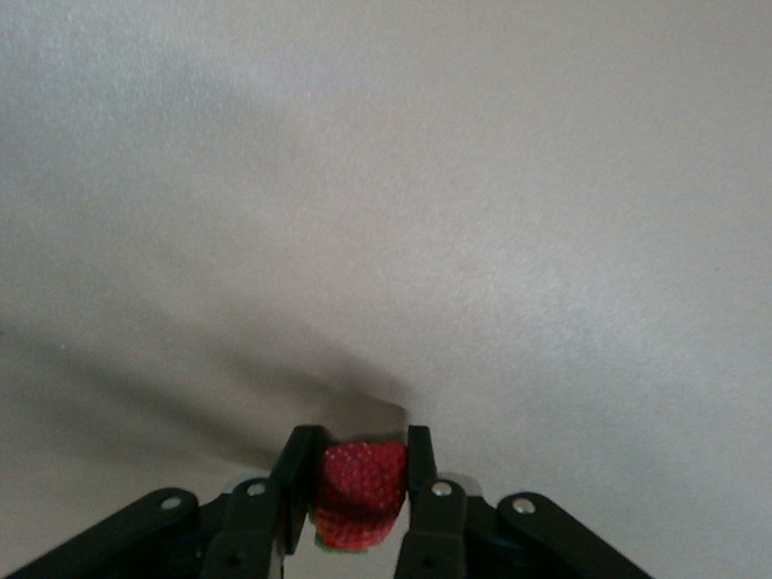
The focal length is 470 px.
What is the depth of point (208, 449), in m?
0.151
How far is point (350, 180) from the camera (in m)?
0.143
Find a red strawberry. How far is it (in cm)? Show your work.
Position in the image: (363, 479)
Endpoints: (359, 442), (359, 549)
Size in pixels = 549 − 442 = 107 px
Real size ≈ 3.0 cm
Distance from the camera = focal length × real size ÷ size in pixels = 470 × 3.0 ÷ 107 = 13.2 cm
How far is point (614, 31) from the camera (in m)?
0.147
